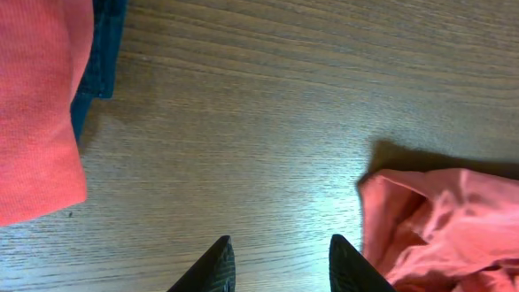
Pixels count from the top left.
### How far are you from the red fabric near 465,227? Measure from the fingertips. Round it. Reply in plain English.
The red fabric near 465,227 sits 10 inches from the gripper's fingertips.

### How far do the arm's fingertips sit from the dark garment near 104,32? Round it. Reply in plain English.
From the fingertips, the distance to the dark garment near 104,32 comes to 5 inches.

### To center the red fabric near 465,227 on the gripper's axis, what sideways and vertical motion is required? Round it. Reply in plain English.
The alignment correction needed for the red fabric near 465,227 in the tool frame is 7 inches right and 5 inches down.

